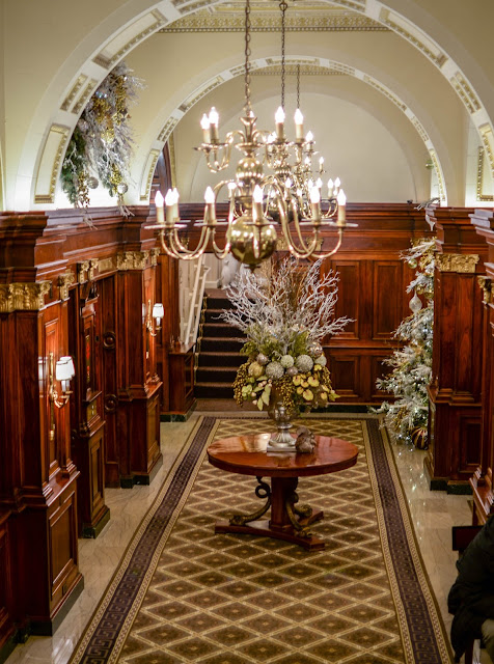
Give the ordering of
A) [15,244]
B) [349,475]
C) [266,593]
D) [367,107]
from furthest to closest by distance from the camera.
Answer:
[367,107]
[349,475]
[266,593]
[15,244]

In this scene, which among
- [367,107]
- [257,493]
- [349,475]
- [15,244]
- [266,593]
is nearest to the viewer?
[15,244]

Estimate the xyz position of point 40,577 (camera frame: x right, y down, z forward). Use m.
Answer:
(-1.57, 1.87, 7.06)

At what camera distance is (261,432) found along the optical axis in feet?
43.9

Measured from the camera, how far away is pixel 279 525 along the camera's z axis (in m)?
9.17

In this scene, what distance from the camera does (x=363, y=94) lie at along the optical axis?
1359 cm

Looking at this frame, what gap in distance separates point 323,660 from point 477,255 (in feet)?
17.0

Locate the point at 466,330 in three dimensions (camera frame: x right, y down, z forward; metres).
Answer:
(2.46, -0.02, 10.38)

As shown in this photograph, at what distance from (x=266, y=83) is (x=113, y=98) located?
511cm

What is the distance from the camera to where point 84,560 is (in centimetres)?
861

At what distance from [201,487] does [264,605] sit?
3.37 m

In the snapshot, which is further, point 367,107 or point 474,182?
point 367,107

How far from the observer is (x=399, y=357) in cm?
1357

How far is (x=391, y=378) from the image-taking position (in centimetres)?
1353

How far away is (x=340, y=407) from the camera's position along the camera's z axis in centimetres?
1484

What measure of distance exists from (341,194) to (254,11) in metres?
6.11

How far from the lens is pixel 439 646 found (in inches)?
269

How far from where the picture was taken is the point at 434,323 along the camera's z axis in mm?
10922

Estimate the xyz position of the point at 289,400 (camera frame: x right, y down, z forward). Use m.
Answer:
(0.41, 0.67, 9.05)

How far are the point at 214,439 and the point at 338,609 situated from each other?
18.7 ft

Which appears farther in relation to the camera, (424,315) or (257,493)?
(424,315)

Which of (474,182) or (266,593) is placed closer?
(266,593)

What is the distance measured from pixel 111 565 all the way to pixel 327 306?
6.56 m
